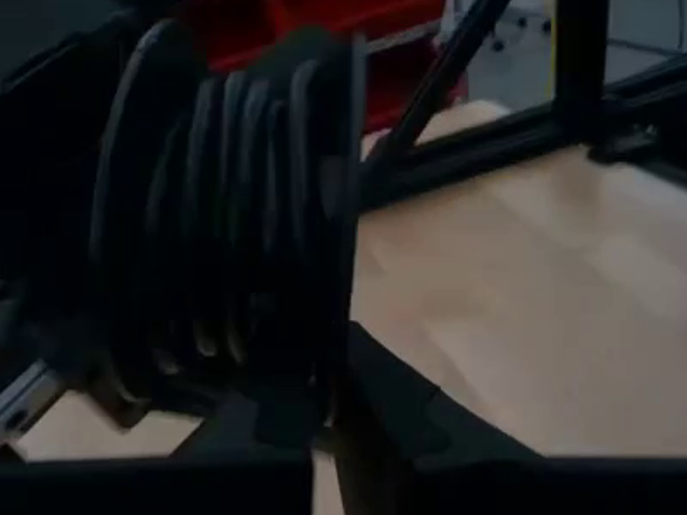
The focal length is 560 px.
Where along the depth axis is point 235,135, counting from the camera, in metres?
0.095
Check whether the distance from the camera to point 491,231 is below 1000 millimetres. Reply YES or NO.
YES
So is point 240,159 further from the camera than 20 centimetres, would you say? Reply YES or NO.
NO
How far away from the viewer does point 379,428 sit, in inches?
2.9
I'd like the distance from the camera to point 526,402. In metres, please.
0.334
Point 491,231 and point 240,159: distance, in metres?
0.422
